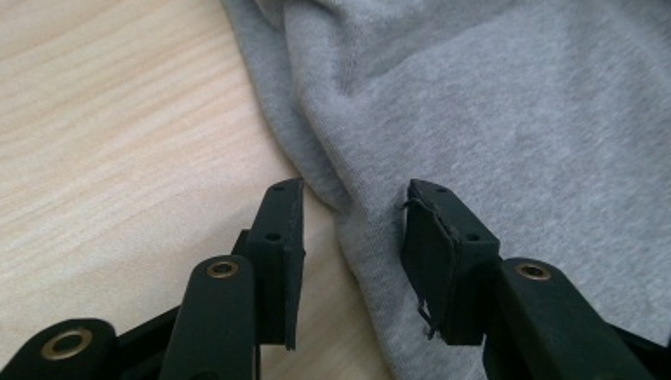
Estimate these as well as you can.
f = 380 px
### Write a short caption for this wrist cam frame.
An open black gripper is poised over the edge of a grey cloth on a light wood-grain surface.

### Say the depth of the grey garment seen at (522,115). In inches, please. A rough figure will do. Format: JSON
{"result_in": 6}

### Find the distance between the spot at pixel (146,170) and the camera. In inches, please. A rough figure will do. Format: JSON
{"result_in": 5}

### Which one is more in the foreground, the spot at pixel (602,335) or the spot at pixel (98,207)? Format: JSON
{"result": "spot at pixel (602,335)"}

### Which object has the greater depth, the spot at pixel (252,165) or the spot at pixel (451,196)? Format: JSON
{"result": "spot at pixel (252,165)"}

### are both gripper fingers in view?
Yes, both fingers are visible at the bottom of the image.

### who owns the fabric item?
Can't tell from the photo.

